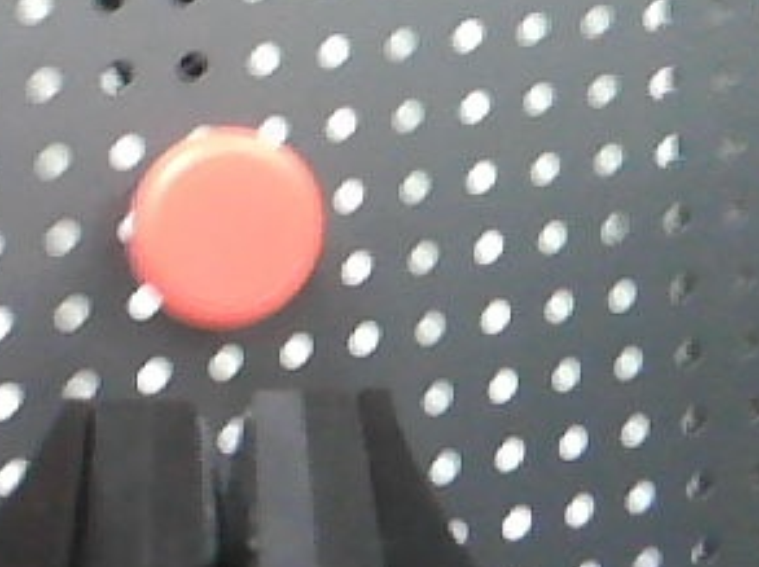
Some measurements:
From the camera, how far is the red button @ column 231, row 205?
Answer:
From where the picture was taken, the red button @ column 231, row 205 is about 25.3 cm away.
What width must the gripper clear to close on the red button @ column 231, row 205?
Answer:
The width of the red button @ column 231, row 205 is 3.9 cm.
